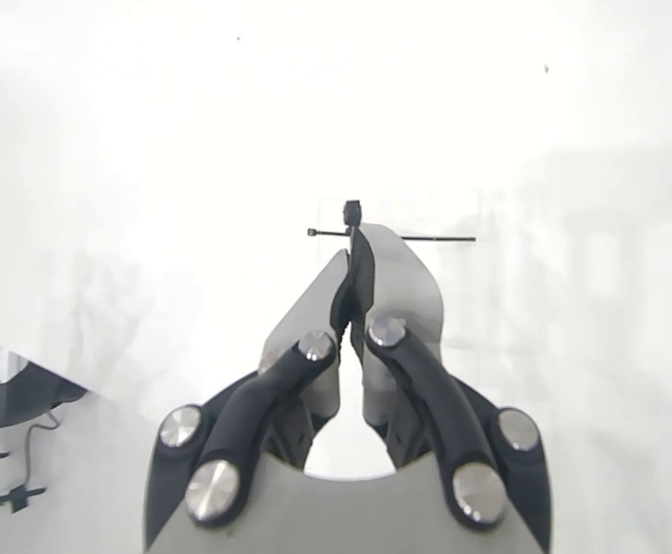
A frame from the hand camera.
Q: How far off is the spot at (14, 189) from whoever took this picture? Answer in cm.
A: 51.8 centimeters
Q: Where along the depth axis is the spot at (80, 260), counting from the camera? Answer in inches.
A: 17.6 inches
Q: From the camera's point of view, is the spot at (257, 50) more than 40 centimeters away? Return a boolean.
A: False
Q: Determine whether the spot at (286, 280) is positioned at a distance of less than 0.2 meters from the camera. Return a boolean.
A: False
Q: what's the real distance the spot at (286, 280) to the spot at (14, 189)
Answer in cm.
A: 48.6 centimeters
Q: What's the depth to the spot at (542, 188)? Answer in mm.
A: 165 millimeters
